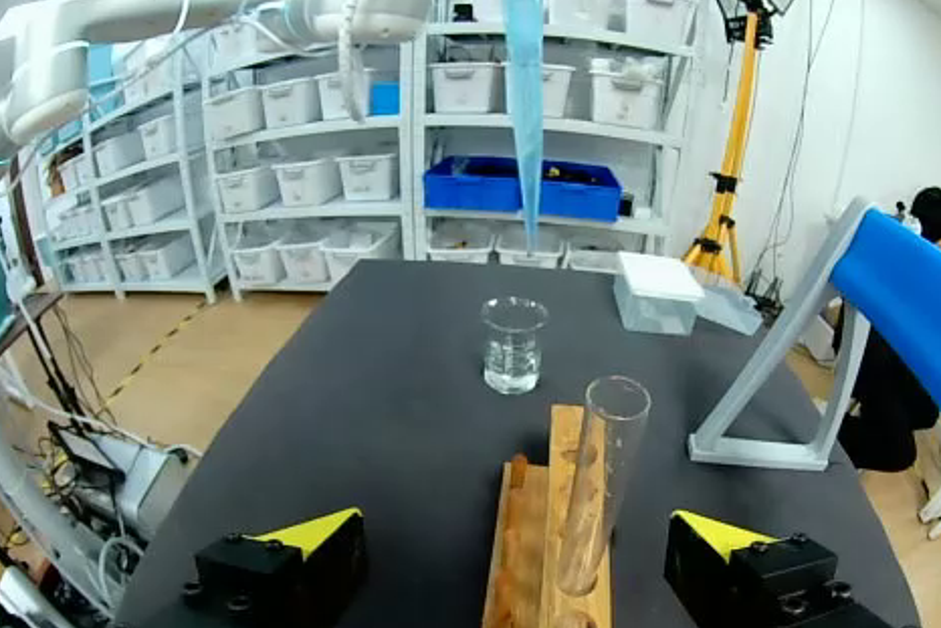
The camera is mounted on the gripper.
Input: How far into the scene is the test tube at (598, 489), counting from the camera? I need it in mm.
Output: Depth: 145 millimetres.
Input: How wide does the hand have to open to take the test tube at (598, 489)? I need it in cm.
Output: Roughly 1.9 centimetres.
